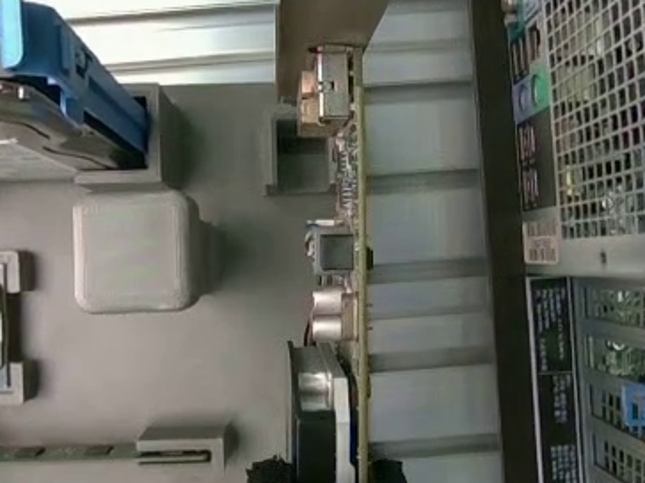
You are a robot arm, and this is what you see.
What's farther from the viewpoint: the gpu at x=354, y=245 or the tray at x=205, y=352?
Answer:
Looking at the gpu at x=354, y=245 and the tray at x=205, y=352, the one further back is the tray.
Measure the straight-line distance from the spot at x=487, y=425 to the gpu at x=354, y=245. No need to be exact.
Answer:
The real-world distance between the spot at x=487, y=425 and the gpu at x=354, y=245 is approximately 0.19 metres.
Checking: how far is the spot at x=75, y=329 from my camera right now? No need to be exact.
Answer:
The range from the camera to the spot at x=75, y=329 is 0.30 metres.
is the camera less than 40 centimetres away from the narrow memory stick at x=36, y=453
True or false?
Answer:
True.
